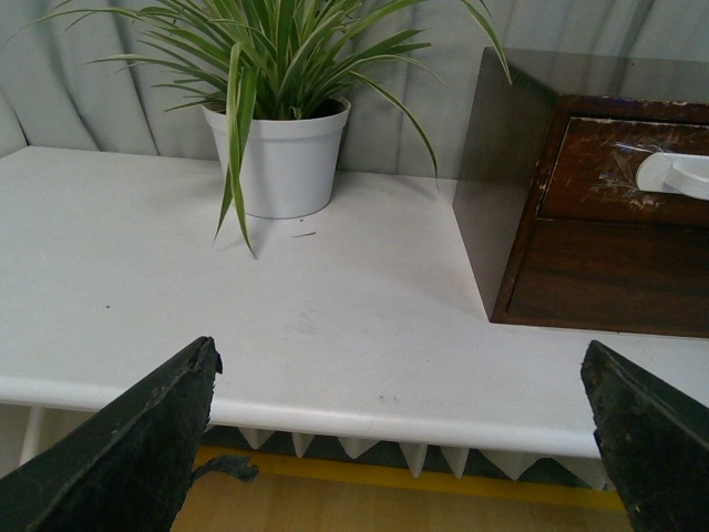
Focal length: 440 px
What about the drawer @ <602, 154>, within 22 inches of the jaw tips? Yes or no?
Answer:
Yes.
